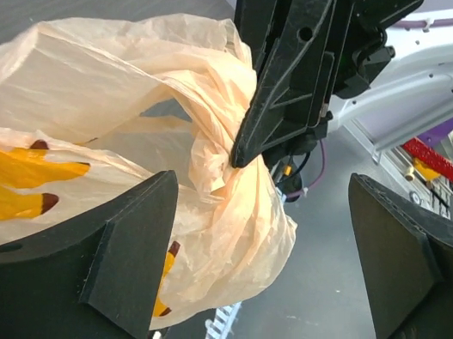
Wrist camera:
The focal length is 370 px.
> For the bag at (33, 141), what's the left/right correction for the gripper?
Just about 0.082 metres left.
